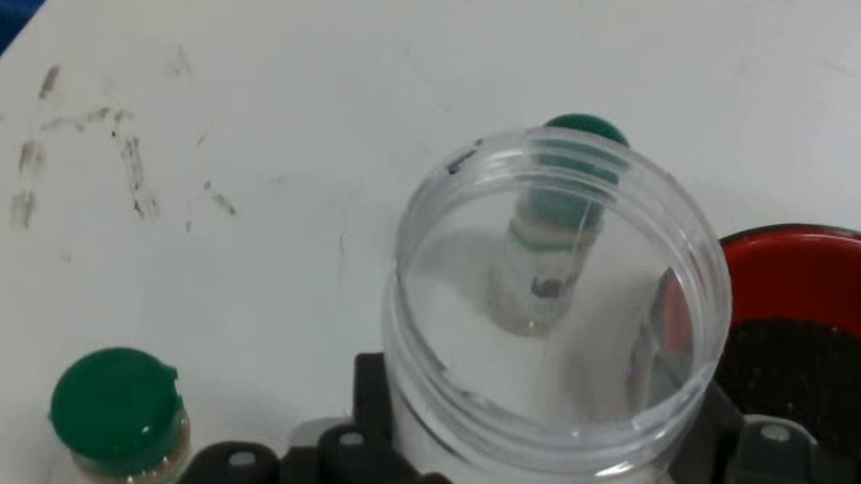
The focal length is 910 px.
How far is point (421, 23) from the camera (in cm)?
51.0
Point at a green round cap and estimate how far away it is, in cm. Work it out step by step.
Pixel: (115, 401)
Endpoints: (50, 412), (180, 412)
Span in the image = 180 - 50 = 130 px
Real span ~ 3.7 cm
Distance = focal length * real span / span in the image = 910 * 3.7 / 130 = 25.9 cm
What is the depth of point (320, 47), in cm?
49.8
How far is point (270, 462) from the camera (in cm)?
14.3
